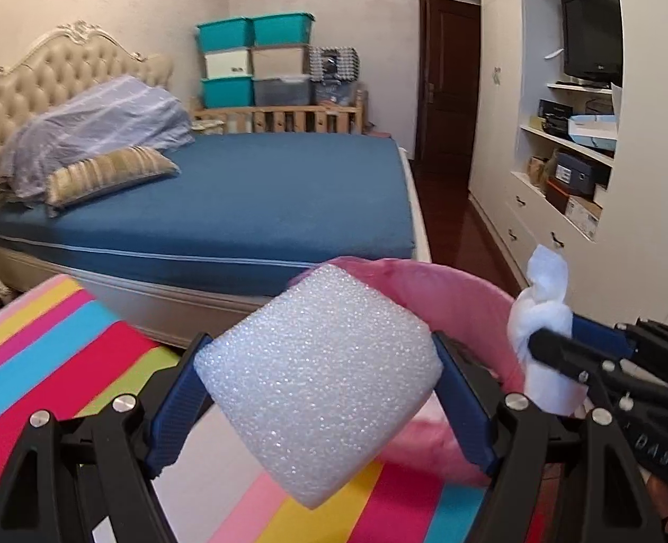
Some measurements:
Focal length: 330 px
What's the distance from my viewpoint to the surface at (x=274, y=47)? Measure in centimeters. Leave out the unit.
253.8
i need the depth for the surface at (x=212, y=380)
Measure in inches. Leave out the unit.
3.4
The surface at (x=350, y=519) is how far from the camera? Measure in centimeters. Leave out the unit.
15.1
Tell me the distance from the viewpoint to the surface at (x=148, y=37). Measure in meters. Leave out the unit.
1.910
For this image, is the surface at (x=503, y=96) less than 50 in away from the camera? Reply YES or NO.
NO
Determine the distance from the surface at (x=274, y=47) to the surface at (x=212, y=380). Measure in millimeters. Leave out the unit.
3297
